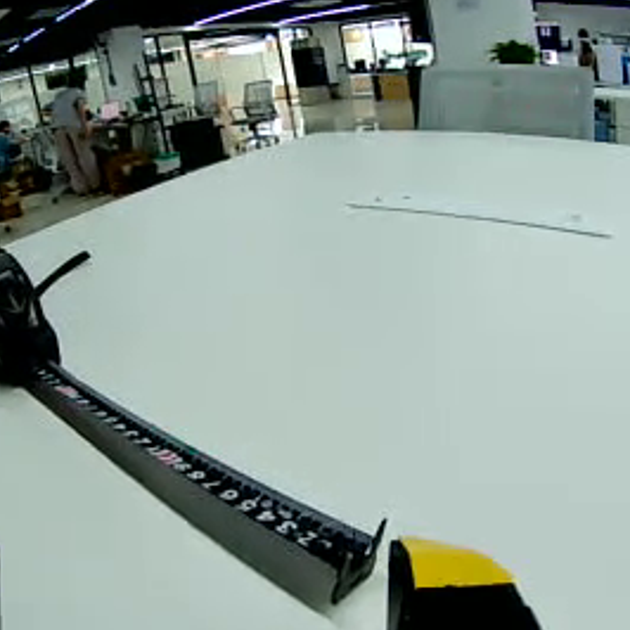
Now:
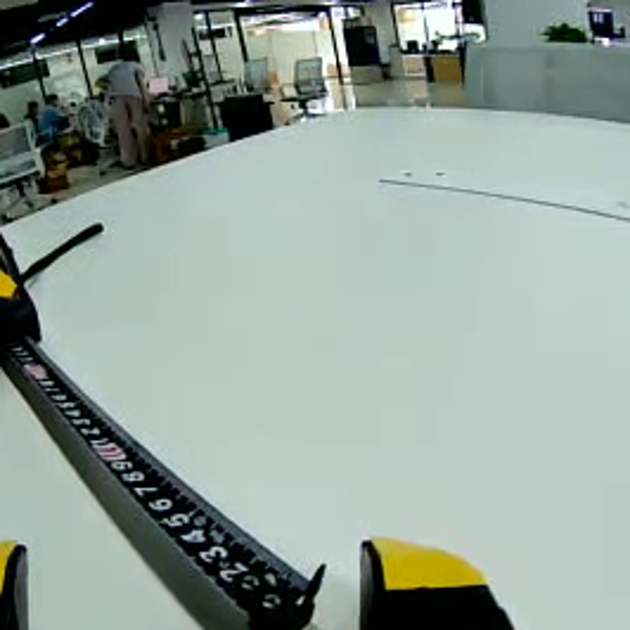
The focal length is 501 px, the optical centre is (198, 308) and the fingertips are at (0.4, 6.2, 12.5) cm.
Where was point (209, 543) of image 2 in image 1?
[280, 519]
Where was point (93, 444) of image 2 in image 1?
[149, 451]
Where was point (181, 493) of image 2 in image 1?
[243, 484]
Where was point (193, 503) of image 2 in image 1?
[256, 490]
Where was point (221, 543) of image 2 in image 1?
[290, 518]
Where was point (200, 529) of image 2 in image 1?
[268, 510]
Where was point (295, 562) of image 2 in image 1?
[357, 525]
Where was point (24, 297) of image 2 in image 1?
[43, 322]
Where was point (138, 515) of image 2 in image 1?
[209, 506]
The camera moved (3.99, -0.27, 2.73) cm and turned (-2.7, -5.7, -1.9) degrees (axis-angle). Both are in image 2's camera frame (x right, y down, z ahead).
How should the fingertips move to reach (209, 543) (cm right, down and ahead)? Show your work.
In image 1: (280, 519)
Lens distortion: large, but it mostly cancels out here
Corrected for the turn = (280, 519) rotated by (2.7, 5.7, 1.9) degrees = (323, 499)
Shift in x = 323 − 209 = 114 px
Pixels from centre = 323 − 198 = 125 px
Depth = (focal length × move right − pixels from centre × move ahead) ÷ shift = (501 × 3.99 − 125 × 2.73) ÷ 114 = (1998.99 − 341.25) ÷ 114 = 1657.74 ÷ 114 = 14.5 cm
Right of the camera ≈ 0.4 cm
Down from the camera ≈ 7.3 cm
From the fingertips = (right, down, depth) − fingertips = (0.4, 7.3, 14.5) − (0.4, 6.2, 12.5) = (0.0, 1.1, 2.0) cm
Is that point where the fingertips would close? no
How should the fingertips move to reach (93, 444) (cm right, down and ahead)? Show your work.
In image 1: (149, 451)
Lens distortion: small
Corrected for the turn = (149, 451) rotated by (2.7, 5.7, 1.9) degrees = (195, 424)
Shift in x = 195 − 93 = 102 px
Pixels from centre = 195 − 198 = -3 px
Depth = (focal length × move right − pixels from centre × move ahead) ÷ shift = (501 × 3.99 − (-3) × 2.73) ÷ 102 = (1998.99 − (-8.19)) ÷ 102 = 2007.18 ÷ 102 = 19.7 cm
Right of the camera ≈ -4.3 cm
Down from the camera ≈ 5.6 cm
From the fingertips = (right, down, depth) − fingertips = (-4.3, 5.6, 19.7) − (0.4, 6.2, 12.5) = (-4.7, -0.6, 7.2) cm
Is that point where the fingertips would close? no
